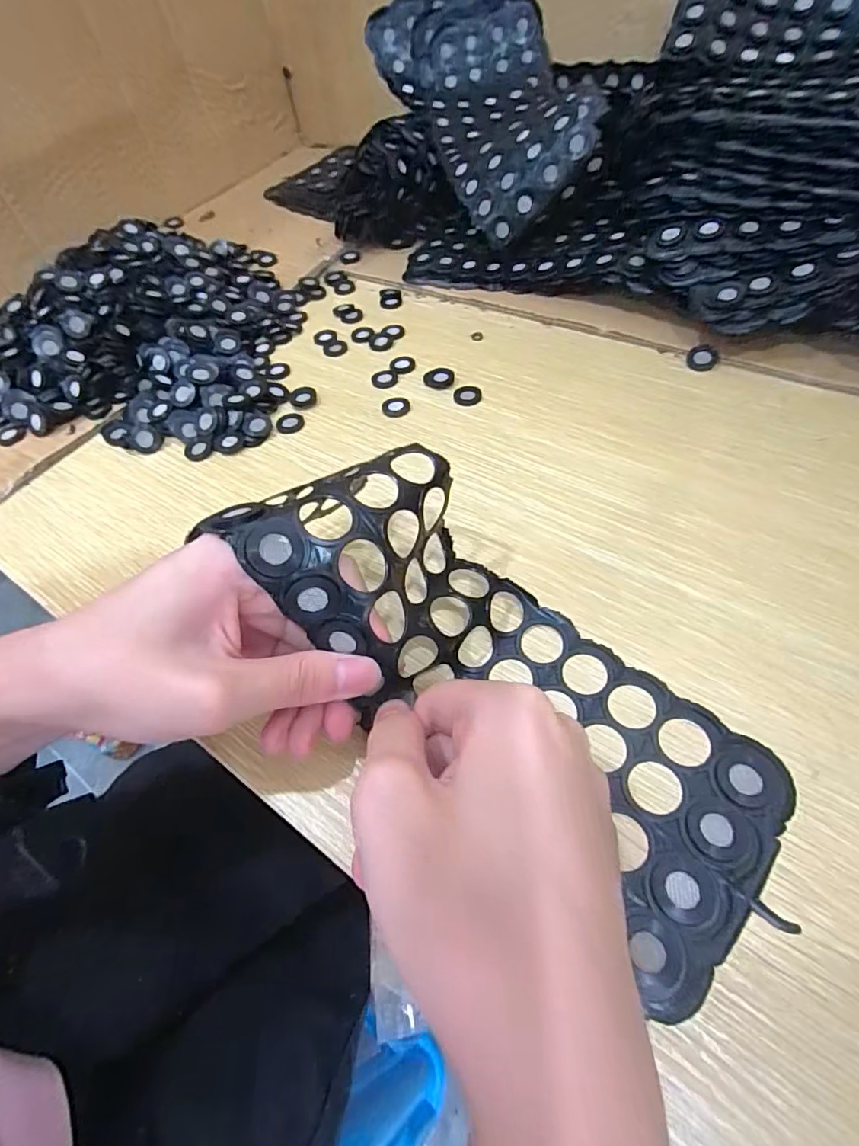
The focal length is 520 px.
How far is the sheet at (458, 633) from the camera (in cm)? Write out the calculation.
Opposite edges: (343, 468), (798, 935)
Physical size ≈ 25.1 cm
Size in the image = √((798 − 343)² + (935 − 468)²) = 652 px
Depth = focal length × physical size / size in the image = 520 × 25.1 / 652 = 20.0 cm
